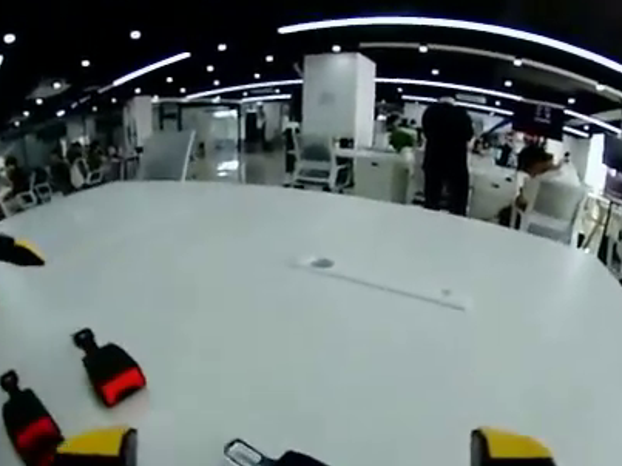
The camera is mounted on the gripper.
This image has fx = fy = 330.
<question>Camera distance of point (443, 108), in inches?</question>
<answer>90.9 inches</answer>
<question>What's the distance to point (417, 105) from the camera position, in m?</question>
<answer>5.541 meters</answer>
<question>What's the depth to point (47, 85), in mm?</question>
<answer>3959 millimeters</answer>
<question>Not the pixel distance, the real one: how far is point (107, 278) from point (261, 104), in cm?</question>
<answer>596.9 centimeters</answer>
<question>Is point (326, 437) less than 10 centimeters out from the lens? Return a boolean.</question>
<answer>False</answer>
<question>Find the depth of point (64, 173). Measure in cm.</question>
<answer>385.5 centimeters</answer>
